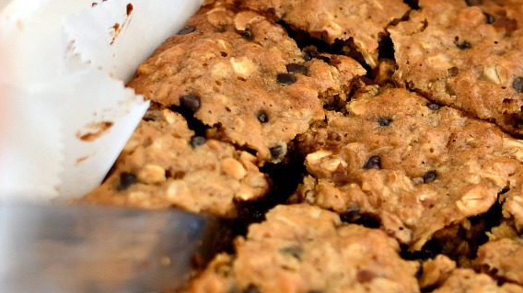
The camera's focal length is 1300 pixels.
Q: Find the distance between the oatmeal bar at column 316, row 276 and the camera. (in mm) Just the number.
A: 407
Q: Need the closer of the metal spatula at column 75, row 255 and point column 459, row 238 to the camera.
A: metal spatula at column 75, row 255
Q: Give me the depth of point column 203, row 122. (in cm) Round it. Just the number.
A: 45
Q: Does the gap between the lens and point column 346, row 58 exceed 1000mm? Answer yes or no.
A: No.
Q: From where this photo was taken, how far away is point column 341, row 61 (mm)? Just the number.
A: 483
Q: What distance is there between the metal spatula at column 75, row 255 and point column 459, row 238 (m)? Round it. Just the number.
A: 0.13
